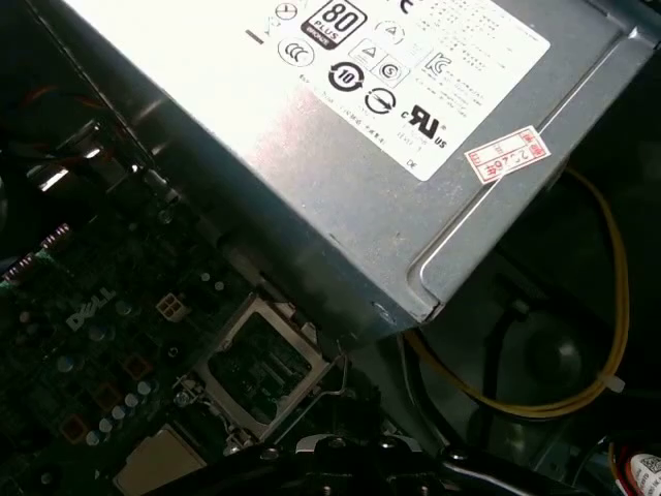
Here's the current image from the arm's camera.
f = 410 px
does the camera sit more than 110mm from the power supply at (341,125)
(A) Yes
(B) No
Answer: B
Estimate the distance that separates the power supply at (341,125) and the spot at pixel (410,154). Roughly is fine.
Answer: 14mm
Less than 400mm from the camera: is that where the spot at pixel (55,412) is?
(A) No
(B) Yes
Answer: B
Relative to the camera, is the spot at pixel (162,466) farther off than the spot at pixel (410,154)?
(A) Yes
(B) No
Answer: A
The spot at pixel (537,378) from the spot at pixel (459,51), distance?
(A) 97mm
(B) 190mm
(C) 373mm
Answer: B
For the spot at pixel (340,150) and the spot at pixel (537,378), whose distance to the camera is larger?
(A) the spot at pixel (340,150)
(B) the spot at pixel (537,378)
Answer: B
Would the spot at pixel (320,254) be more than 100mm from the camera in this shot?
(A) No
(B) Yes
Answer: A
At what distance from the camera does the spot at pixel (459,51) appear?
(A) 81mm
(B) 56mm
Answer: A
